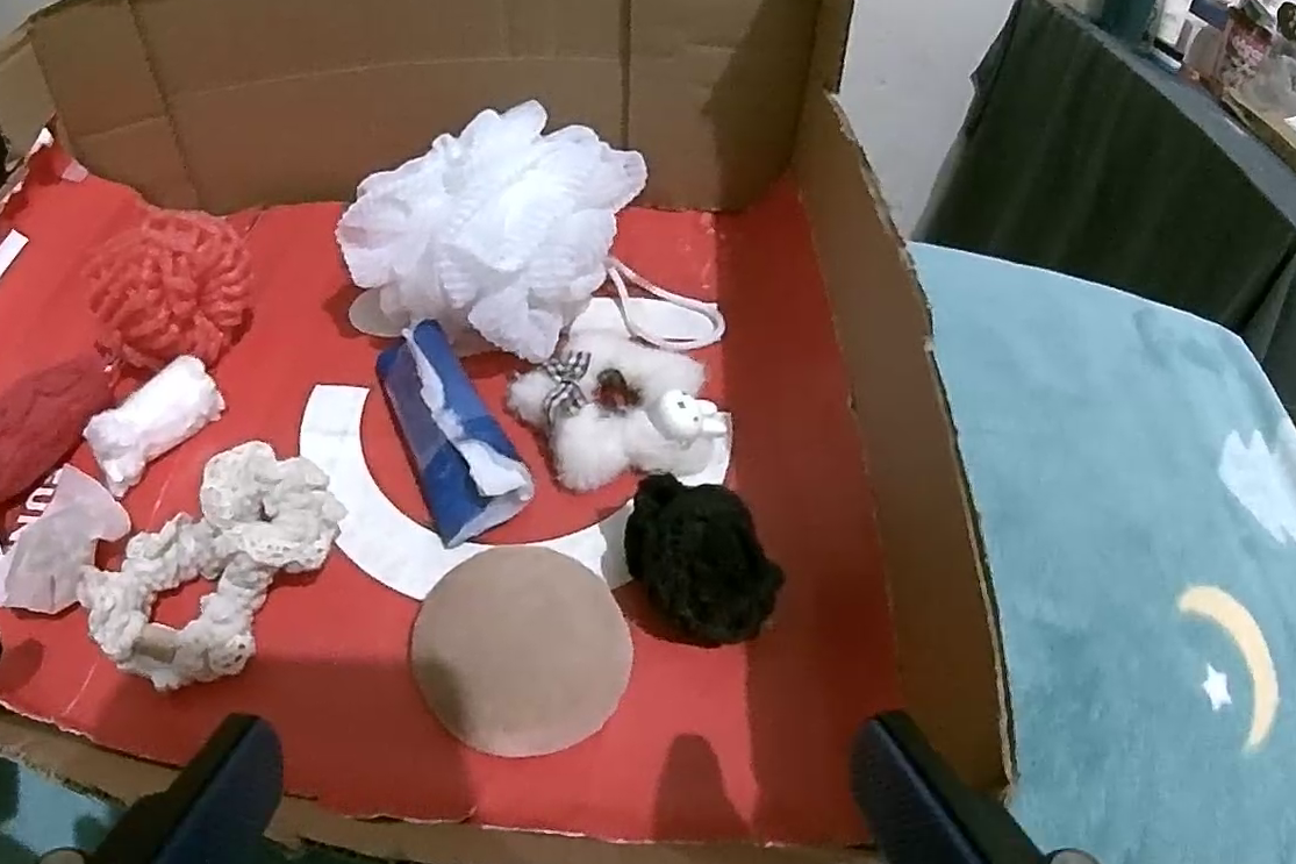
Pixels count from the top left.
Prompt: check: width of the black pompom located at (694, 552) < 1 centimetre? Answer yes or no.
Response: no

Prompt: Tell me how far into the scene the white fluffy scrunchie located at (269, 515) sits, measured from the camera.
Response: 17.2 centimetres

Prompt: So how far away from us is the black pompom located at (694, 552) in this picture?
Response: 16.1 centimetres

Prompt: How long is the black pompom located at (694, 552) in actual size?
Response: 4.5 centimetres

